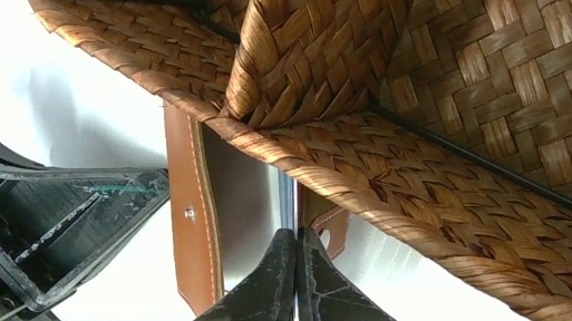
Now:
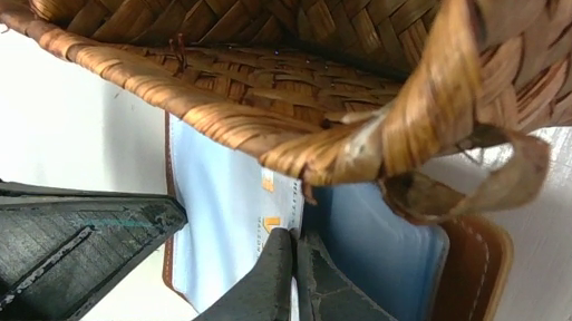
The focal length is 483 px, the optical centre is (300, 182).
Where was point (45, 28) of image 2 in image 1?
[238, 127]
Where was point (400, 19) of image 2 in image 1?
[484, 113]
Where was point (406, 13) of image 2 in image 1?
[489, 110]
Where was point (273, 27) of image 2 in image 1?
[364, 96]
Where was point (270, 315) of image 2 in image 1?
on the gripper
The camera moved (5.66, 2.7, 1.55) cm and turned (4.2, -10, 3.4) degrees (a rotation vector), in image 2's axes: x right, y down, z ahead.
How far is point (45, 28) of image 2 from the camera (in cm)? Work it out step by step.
Same point in image 1: (238, 127)
Lens distortion: small
With the camera's turn undone = (238, 127) rotated by (-4.2, 10, -3.4) degrees = (321, 164)
Shift in x = 321 - 45 = 276 px
Pixels from centre = 321 - 300 = 21 px
Depth = (focal length * move right - pixels from centre * move ahead) / shift = (483 * 5.66 - 21 * 1.55) / 276 = (2733.78 - 32.55) / 276 = 2701.23 / 276 = 9.8 cm
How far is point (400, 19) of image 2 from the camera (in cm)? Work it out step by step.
Same point in image 1: (484, 113)
Lens distortion: small
With the camera's turn undone = (484, 113) rotated by (-4.2, 10, -3.4) degrees = (582, 130)
Shift in x = 582 - 400 = 182 px
Pixels from centre = 582 - 300 = 282 px
Depth = (focal length * move right - pixels from centre * move ahead) / shift = (483 * 5.66 - 282 * 1.55) / 182 = (2733.78 - 437.1) / 182 = 2296.68 / 182 = 12.6 cm
